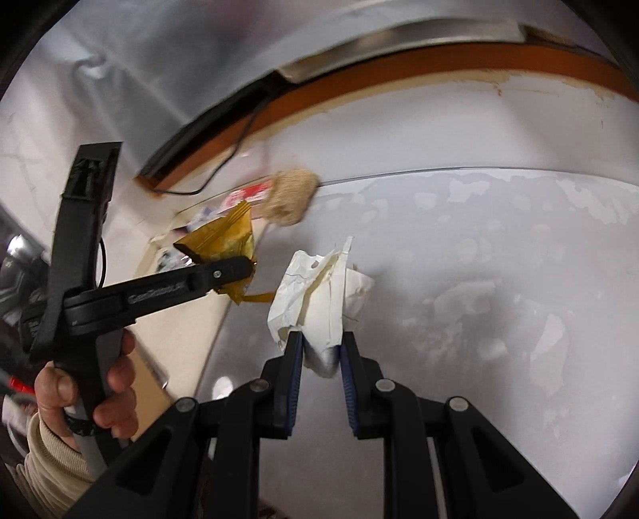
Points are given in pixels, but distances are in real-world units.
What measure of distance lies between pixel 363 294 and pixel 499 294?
0.392ft

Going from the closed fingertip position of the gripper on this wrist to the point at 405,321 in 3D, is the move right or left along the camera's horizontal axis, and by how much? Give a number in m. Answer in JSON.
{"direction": "right", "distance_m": 0.066}

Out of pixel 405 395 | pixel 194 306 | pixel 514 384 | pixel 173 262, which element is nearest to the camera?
pixel 405 395

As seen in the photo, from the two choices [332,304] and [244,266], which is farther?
[244,266]

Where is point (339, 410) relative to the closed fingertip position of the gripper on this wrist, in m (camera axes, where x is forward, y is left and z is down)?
(0.042, -0.014, 0.071)

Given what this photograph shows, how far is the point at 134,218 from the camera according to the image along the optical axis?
1.755ft

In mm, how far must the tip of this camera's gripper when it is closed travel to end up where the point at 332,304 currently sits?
24

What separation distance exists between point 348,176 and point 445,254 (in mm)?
177

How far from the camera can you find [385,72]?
6.38 inches

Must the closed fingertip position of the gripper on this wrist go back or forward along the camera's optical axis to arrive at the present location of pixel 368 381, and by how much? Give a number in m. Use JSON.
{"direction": "back", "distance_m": 0.051}

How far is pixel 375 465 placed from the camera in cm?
13.3

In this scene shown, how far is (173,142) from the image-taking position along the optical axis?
307 millimetres

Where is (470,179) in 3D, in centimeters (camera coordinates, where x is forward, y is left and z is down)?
(21.4, -16.2, -10.3)

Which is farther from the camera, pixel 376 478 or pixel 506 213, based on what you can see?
pixel 506 213

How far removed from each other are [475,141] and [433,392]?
23.9cm

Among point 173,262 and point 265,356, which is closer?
point 265,356

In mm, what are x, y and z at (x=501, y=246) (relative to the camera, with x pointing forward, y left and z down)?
(166, -154, -23)

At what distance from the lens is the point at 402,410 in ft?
0.201

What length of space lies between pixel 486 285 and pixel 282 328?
0.156 meters

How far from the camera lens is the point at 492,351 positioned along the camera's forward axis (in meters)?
0.135

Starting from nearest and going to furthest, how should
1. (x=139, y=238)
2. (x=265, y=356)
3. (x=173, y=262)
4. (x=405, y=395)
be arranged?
(x=405, y=395) < (x=265, y=356) < (x=173, y=262) < (x=139, y=238)

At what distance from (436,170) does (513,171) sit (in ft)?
0.312

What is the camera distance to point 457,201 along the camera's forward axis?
211mm

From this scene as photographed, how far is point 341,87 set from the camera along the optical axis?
191 millimetres

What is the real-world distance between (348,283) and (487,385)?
122mm

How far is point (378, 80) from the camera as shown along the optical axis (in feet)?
0.566

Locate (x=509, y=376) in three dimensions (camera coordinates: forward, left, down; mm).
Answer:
(119, -129, 70)
